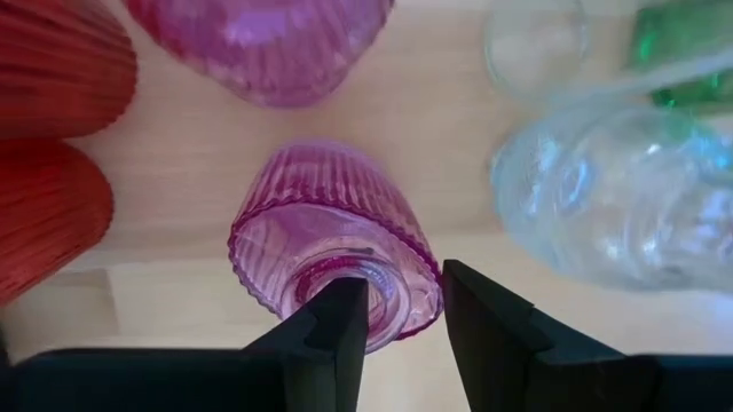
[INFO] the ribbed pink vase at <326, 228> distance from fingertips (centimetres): 2.6
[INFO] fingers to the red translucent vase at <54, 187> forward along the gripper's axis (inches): 1.1
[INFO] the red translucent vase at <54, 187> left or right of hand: left
